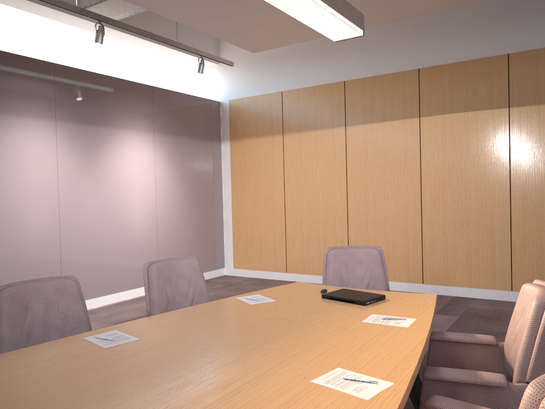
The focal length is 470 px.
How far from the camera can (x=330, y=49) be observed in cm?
706

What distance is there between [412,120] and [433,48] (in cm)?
96

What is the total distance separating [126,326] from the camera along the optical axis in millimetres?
2415

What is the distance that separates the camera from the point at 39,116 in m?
5.48

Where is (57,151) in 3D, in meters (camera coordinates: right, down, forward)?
(-2.58, -0.64, 5.66)

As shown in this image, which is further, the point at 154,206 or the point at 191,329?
the point at 154,206

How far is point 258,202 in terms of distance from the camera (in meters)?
7.86

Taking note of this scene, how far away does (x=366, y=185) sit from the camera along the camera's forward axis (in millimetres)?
6809

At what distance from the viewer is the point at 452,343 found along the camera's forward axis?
8.36 ft

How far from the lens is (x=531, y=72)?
5631mm

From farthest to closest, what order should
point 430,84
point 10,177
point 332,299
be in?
point 430,84, point 10,177, point 332,299

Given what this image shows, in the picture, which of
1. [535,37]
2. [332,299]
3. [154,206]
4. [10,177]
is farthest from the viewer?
[154,206]

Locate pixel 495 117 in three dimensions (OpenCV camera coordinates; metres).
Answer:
(2.77, -1.07, 5.87)

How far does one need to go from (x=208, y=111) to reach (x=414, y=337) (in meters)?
6.50

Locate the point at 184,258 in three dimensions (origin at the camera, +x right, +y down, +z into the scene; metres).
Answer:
(-0.66, 0.41, 3.55)

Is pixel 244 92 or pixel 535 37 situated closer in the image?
pixel 535 37

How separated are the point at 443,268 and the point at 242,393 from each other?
5.28 metres

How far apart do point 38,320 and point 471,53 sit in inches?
225

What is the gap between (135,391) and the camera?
160 centimetres

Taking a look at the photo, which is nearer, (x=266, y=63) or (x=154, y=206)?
(x=154, y=206)

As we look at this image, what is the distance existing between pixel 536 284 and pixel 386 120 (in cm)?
464

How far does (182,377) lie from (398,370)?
2.58 ft

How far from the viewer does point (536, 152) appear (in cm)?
563
